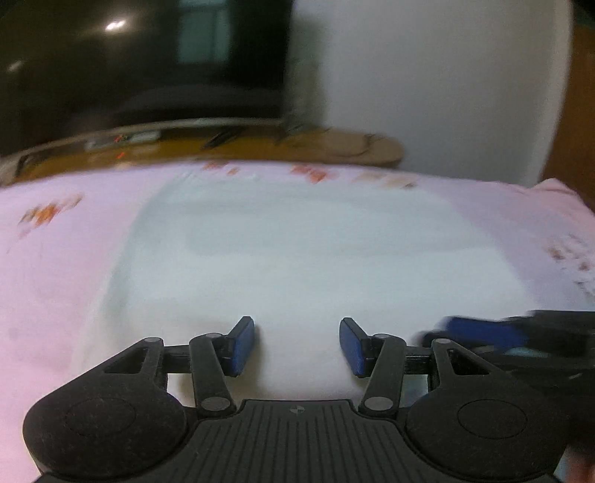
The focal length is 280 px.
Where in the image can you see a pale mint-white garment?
(298, 253)

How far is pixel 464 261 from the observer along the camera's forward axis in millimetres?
254

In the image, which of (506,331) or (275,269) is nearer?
(506,331)

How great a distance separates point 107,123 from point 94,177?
1.649 feet

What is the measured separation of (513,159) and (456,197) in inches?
55.40

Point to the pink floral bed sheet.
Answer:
(56, 268)

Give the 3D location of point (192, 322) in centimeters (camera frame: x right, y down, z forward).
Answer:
(-6.6, 4.2, 16.4)

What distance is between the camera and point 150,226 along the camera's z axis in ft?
0.788

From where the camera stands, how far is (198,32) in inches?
21.37

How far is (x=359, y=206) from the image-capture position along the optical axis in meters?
0.318

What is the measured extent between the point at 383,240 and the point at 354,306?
0.326ft

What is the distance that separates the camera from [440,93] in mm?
971

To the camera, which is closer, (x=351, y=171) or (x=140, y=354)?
(x=140, y=354)

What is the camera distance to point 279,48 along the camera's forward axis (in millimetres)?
618

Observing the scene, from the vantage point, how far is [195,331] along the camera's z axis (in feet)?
0.523

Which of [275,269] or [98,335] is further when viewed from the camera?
[275,269]

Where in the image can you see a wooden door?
(573, 119)

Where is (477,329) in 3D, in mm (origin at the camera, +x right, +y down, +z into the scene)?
(98, 39, 124)

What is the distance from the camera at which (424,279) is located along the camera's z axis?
223 mm

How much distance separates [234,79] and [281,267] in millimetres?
694
